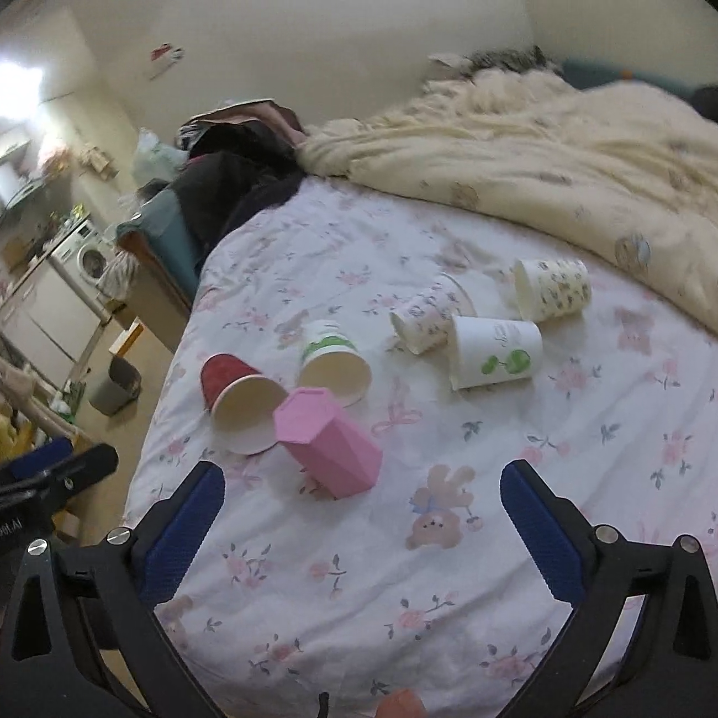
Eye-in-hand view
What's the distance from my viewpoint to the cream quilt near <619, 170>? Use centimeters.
36.0 centimeters.

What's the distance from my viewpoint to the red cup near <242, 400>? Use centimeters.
31.1 centimeters.

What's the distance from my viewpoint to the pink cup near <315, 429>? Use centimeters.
23.1 centimeters.

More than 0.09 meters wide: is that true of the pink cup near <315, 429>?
No.

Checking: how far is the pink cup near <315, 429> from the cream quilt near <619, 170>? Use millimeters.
590 millimeters.

